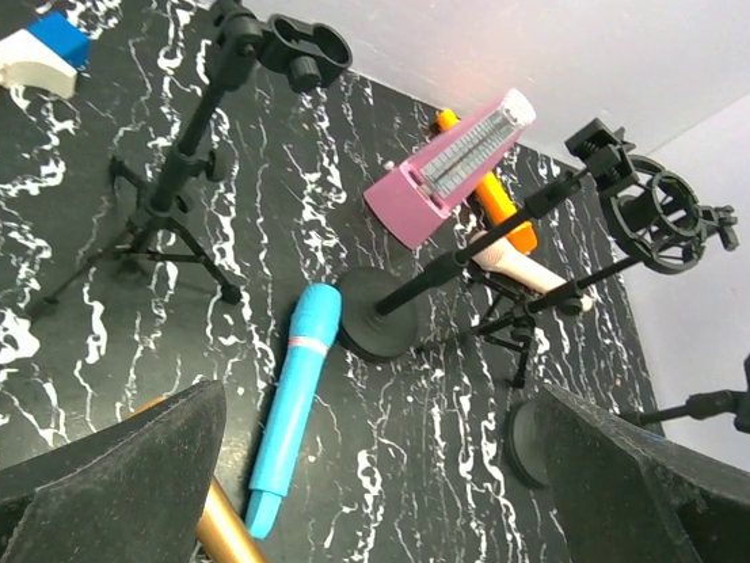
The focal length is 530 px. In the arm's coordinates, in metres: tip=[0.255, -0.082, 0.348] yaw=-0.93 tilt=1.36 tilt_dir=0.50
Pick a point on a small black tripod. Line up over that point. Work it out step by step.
Small black tripod: at (307, 53)
Where the gripper would land: (130, 507)
Error right in the picture: about -0.008 m, after correcting for the viewing angle (in raw pixels, the point is right of the landing spot)
Error up in the picture: about 0.200 m
Picture right, in the arm's axes = (cos(yaw), sin(yaw)) = (cos(-0.93), sin(-0.93)) = (0.598, -0.802)
Picture up, in the arm's axes = (-sin(yaw), cos(yaw)) = (0.802, 0.598)
Move = error right * picture right + error up * picture up = -0.008 * (0.598, -0.802) + 0.200 * (0.802, 0.598) = (0.156, 0.126) m
Target = tip + move = (0.255, -0.082) + (0.156, 0.126) = (0.411, 0.044) m
Length of the move = sqrt(0.156^2 + 0.126^2) = 0.201 m
Lined up before the move (within 0.02 m)? 0.201 >= 0.02, so no
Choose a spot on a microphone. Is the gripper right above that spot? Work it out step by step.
Microphone: at (316, 315)
Where the gripper would land: (130, 507)
Error right in the picture: about 0.120 m
Error up in the picture: about 0.178 m
Picture right, in the arm's axes = (cos(yaw), sin(yaw)) = (cos(-0.93), sin(-0.93)) = (0.598, -0.802)
Picture up, in the arm's axes = (-sin(yaw), cos(yaw)) = (0.802, 0.598)
Move = error right * picture right + error up * picture up = 0.120 * (0.598, -0.802) + 0.178 * (0.802, 0.598) = (0.215, 0.010) m
Target = tip + move = (0.255, -0.082) + (0.215, 0.010) = (0.470, -0.072) m
Length of the move = sqrt(0.215^2 + 0.010^2) = 0.215 m
Lined up (within 0.02 m)? 0.215 >= 0.02, so no
